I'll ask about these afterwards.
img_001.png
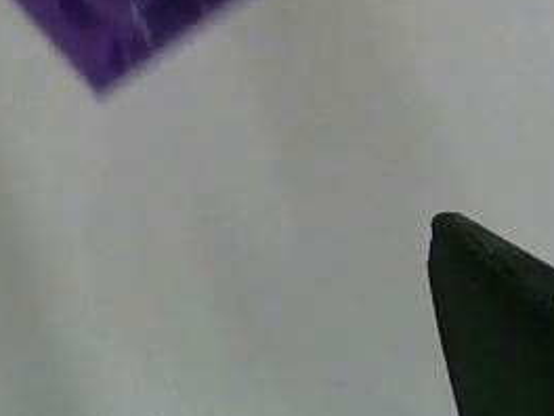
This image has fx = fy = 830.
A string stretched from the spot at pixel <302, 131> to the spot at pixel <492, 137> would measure 11 cm.
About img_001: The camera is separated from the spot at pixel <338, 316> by 40 cm.
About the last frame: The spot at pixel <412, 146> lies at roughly 45 cm from the camera.
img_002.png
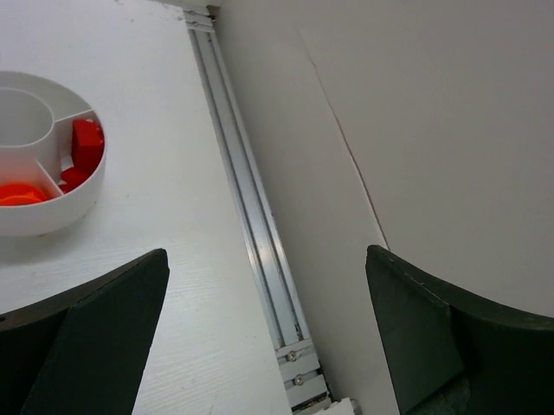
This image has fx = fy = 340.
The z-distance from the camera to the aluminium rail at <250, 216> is 51 cm.
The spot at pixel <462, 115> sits 32 cm from the camera.
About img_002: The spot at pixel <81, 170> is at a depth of 34 cm.
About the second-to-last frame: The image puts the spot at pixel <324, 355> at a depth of 40 cm.
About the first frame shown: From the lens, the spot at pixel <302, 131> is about 43 cm away.
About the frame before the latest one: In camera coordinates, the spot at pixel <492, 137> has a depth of 46 cm.
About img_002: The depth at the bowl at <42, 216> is 30 cm.
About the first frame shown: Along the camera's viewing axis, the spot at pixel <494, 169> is 46 cm out.
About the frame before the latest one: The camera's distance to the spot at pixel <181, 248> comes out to 39 cm.
